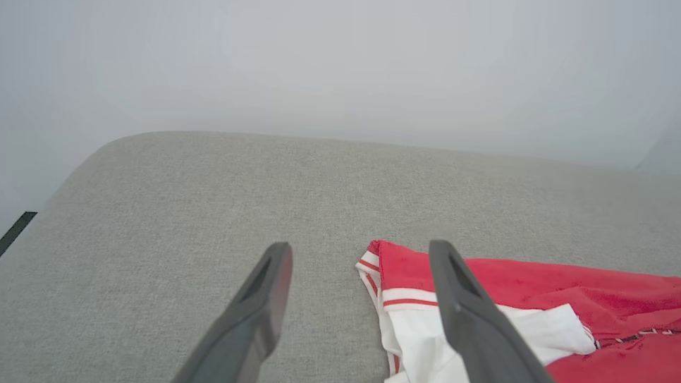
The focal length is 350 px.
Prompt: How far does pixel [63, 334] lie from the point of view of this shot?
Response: Somewhere near 26.3 cm.

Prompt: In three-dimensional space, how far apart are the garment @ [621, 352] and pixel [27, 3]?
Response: It's about 85.3 cm.

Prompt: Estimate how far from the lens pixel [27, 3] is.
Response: Maybe 52.6 cm.

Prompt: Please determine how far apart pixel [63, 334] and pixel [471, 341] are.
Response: It comes to 31.0 cm.

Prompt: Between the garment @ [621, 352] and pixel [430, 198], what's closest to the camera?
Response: The garment @ [621, 352] is closest.

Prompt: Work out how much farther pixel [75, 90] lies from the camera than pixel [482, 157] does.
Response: I'd say 13.7 cm.

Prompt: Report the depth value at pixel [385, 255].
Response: Around 28.6 cm.

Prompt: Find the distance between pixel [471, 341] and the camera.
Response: I'd say 7.4 cm.

